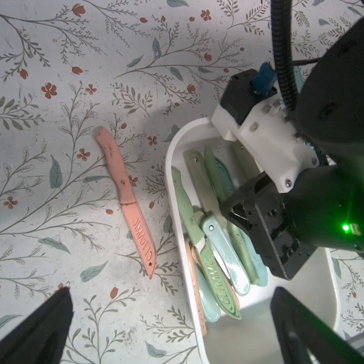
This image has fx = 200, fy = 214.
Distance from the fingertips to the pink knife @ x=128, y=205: 5.9 inches.
